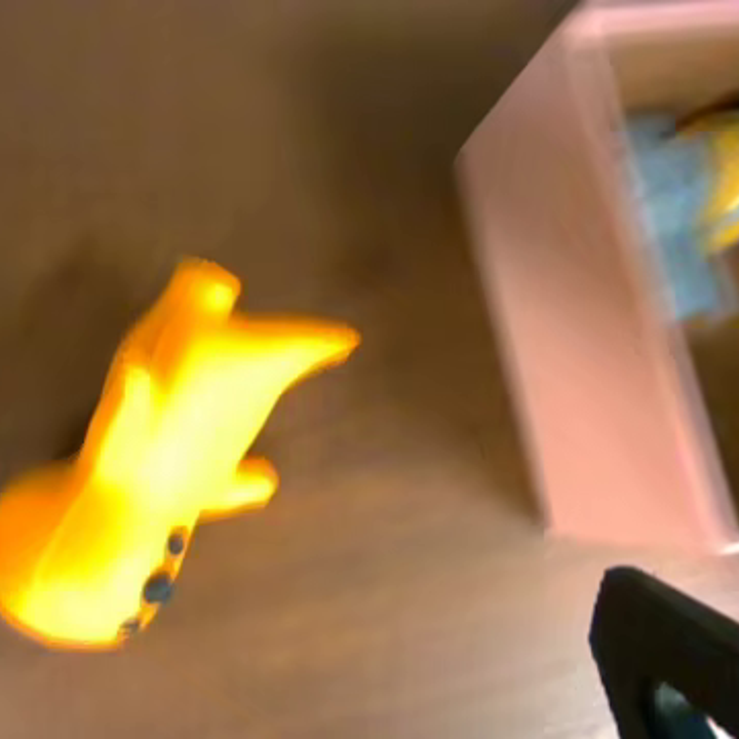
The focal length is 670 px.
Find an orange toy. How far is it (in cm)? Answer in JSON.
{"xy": [97, 516], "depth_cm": 21.3}
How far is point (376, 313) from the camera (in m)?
0.305
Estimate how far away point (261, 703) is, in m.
0.268
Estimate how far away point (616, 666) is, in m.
0.090
